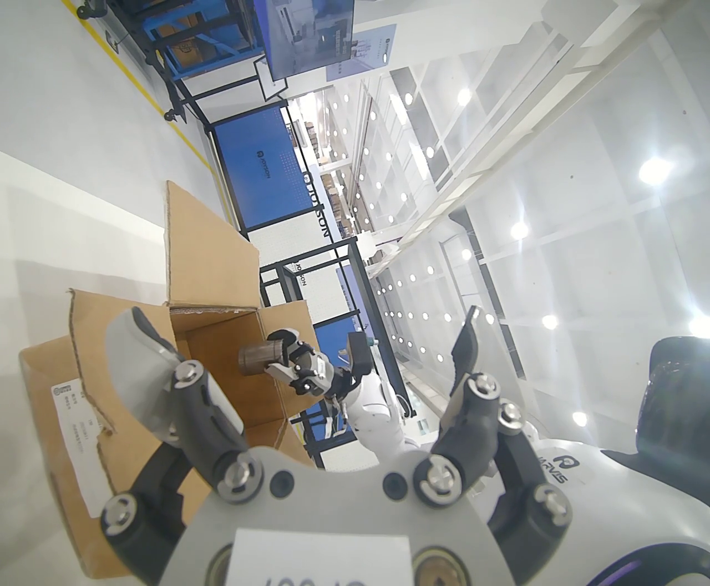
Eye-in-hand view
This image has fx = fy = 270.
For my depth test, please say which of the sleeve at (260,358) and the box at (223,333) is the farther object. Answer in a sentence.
Between the sleeve at (260,358) and the box at (223,333), the object deeper in the scene is the box.
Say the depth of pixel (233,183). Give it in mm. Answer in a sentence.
Measured from the camera, pixel (233,183) is 3578 mm away.
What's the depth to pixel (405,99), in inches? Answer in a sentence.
From where the picture was taken, pixel (405,99) is about 181.7 in away.
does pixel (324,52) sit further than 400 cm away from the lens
Nope
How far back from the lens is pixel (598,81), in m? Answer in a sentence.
Pixel (598,81) has a depth from the camera of 2.859 m.
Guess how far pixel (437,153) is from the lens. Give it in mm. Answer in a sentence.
The camera sees pixel (437,153) at a depth of 5052 mm.
